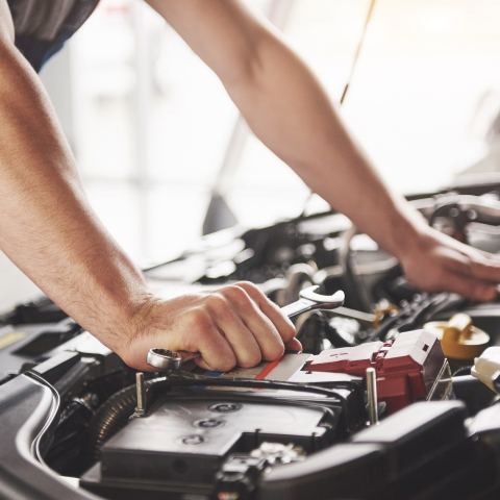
Could you work out the distance between the fluid reservoir cap @ <459, 336> and pixel <342, 173>?
a. 48.3 centimeters
b. 29.2 centimeters
Answer:
b. 29.2 centimeters
Give me the direct distance from the metal bolt @ <372, 395> to pixel <57, 189>.
a. 34.1 centimeters
b. 17.8 centimeters
Answer:
a. 34.1 centimeters
what depth is the metal bolt @ <372, 395> at
a. 27.2 centimeters
b. 44.3 centimeters
c. 72.1 centimeters
Answer:
c. 72.1 centimeters
Tell me the distance from the viewpoint to the fluid reservoir cap @ <459, 336>.
a. 217.1 centimeters
b. 47.0 centimeters
c. 101.0 centimeters
d. 466.8 centimeters
Answer:
c. 101.0 centimeters
Relative to pixel <286, 419>, how far back does the ribbed black hose @ <111, 418> sit?
a. 11.6 centimeters
b. 33.1 centimeters
c. 23.3 centimeters
d. 16.5 centimeters
Answer:
a. 11.6 centimeters
In this image, which is closer: pixel <342, 173> or pixel <57, 189>?
a. pixel <342, 173>
b. pixel <57, 189>
Answer:
b. pixel <57, 189>
The ribbed black hose @ <111, 418> is how far from pixel <313, 153>?
a. 52.1 centimeters
b. 25.3 centimeters
c. 6.0 centimeters
d. 12.3 centimeters
Answer:
a. 52.1 centimeters
Can you tell how far pixel <313, 153> is from the camera?
a. 727.9 centimeters
b. 399.9 centimeters
c. 219.7 centimeters
d. 120.7 centimeters
Answer:
d. 120.7 centimeters
